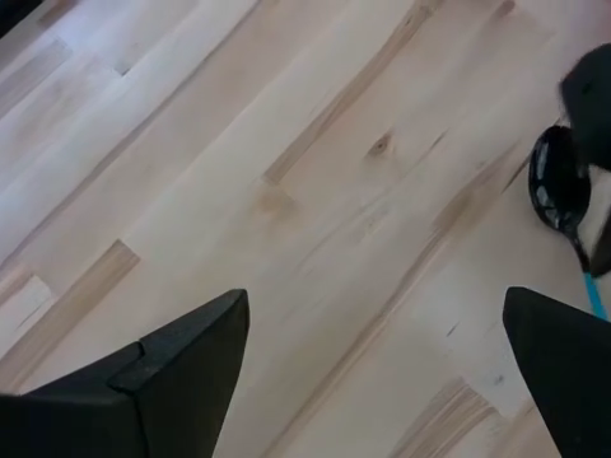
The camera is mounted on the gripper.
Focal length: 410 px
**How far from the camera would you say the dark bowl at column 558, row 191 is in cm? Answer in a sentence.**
Along the camera's viewing axis, the dark bowl at column 558, row 191 is 24.6 cm out.

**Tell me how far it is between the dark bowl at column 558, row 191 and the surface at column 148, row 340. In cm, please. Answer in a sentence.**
Measured in 3D, the distance from the dark bowl at column 558, row 191 to the surface at column 148, row 340 is 25.5 cm.

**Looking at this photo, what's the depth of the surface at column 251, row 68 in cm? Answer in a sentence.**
The depth at the surface at column 251, row 68 is 30.4 cm.

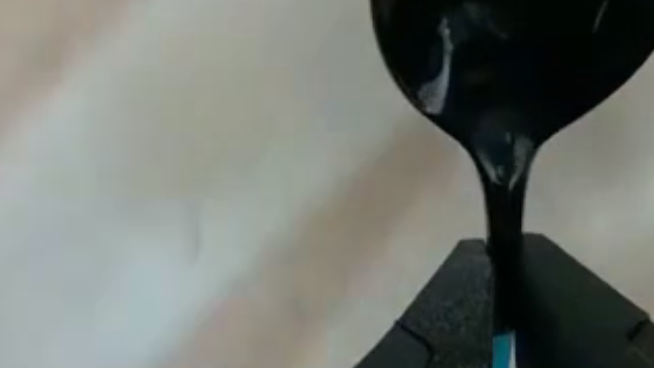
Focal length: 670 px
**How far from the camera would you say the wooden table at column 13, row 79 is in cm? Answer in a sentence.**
Along the camera's viewing axis, the wooden table at column 13, row 79 is 12.0 cm out.

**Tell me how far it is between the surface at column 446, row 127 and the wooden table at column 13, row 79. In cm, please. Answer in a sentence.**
Measured in 3D, the distance from the surface at column 446, row 127 to the wooden table at column 13, row 79 is 7.5 cm.

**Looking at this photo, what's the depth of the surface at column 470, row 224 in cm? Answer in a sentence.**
The depth at the surface at column 470, row 224 is 12.1 cm.

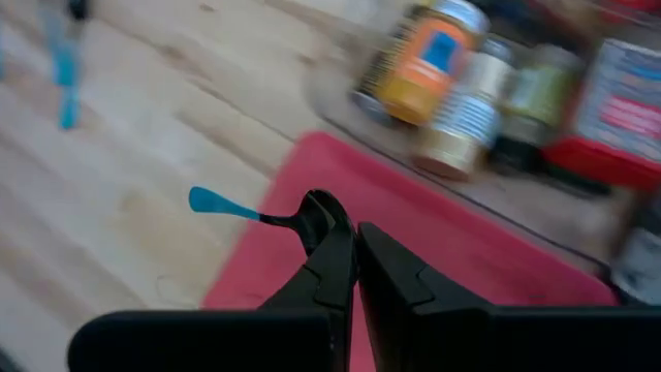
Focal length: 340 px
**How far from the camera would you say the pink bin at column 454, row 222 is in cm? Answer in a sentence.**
Along the camera's viewing axis, the pink bin at column 454, row 222 is 31.2 cm out.

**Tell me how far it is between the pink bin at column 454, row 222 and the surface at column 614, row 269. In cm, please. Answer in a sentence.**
Measured in 3D, the distance from the pink bin at column 454, row 222 to the surface at column 614, row 269 is 12.9 cm.

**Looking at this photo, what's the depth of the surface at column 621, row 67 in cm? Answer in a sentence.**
The depth at the surface at column 621, row 67 is 23.2 cm.

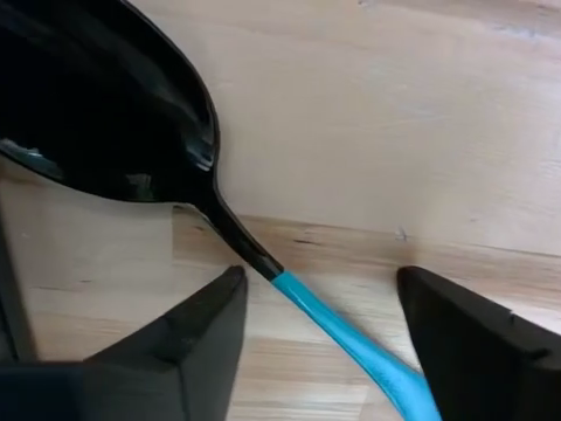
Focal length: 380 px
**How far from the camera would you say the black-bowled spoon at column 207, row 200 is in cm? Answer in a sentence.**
Along the camera's viewing axis, the black-bowled spoon at column 207, row 200 is 9.3 cm out.

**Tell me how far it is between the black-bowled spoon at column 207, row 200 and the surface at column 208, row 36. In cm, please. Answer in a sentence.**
Measured in 3D, the distance from the black-bowled spoon at column 207, row 200 to the surface at column 208, row 36 is 3.6 cm.

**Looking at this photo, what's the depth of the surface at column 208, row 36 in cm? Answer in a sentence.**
The depth at the surface at column 208, row 36 is 7.9 cm.

